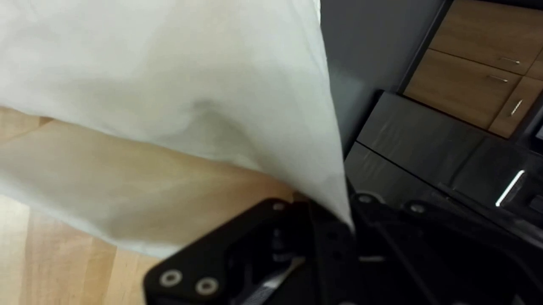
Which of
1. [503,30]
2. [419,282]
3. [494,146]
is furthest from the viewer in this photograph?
[503,30]

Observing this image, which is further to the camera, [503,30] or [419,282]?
[503,30]

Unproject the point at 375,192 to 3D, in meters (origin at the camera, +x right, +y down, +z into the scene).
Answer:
(0.675, 0.263, 2.021)

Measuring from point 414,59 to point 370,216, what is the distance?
7.449ft

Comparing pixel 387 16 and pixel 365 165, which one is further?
pixel 365 165

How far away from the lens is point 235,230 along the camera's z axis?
4.05 inches

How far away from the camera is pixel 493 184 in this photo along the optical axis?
5.183ft

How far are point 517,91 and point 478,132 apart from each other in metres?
0.30

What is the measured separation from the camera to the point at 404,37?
6.308 feet

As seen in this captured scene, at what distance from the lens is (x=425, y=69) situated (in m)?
2.02

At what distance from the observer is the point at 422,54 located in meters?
2.05

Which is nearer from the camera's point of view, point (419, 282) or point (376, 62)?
point (419, 282)

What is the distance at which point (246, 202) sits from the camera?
15.4cm

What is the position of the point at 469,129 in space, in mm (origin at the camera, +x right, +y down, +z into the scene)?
(1079, -124, 1694)

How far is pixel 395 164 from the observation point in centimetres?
194.6

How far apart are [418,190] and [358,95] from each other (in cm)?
67.0

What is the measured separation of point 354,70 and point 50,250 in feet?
5.72

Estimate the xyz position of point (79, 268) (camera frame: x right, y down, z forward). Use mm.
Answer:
(-197, 120, 319)

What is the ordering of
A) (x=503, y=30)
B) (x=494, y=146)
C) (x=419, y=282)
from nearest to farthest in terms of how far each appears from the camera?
(x=419, y=282)
(x=494, y=146)
(x=503, y=30)

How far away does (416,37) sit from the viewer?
200.2cm

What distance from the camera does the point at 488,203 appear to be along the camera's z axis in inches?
62.35

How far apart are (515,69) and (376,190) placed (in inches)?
39.22

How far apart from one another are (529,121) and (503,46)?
44.6 cm
